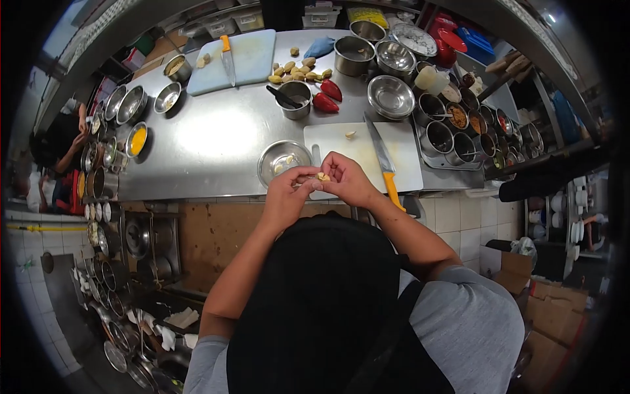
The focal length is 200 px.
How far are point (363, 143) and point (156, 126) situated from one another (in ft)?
2.994

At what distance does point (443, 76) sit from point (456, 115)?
0.567 ft

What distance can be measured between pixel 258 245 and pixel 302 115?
49.9cm

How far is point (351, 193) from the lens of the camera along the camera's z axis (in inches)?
15.53

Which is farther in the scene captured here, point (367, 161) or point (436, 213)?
point (436, 213)

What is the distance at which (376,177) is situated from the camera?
0.656 metres

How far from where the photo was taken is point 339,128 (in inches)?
25.71

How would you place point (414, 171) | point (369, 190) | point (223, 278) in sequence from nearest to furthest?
point (223, 278) < point (369, 190) < point (414, 171)

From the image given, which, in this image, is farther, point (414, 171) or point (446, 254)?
point (414, 171)

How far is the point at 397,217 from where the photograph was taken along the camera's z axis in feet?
1.342

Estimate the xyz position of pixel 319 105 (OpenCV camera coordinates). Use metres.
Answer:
(0.017, -0.321, 0.655)

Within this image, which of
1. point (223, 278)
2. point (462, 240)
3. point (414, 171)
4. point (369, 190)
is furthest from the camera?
point (462, 240)

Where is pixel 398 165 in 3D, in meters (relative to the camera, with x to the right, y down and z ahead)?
(0.285, -0.109, 0.648)

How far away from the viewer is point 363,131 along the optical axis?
25.77 inches

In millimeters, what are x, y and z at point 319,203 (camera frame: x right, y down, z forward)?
(31, 44, 1455)

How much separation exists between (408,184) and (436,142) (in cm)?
21.1

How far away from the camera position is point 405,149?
654mm

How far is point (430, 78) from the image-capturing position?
54.6 centimetres

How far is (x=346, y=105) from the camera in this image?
2.241 ft

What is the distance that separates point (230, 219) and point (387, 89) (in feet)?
4.697

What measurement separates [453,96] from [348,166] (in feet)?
2.127

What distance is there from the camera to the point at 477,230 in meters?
1.490

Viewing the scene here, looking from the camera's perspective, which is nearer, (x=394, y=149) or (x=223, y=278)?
(x=223, y=278)
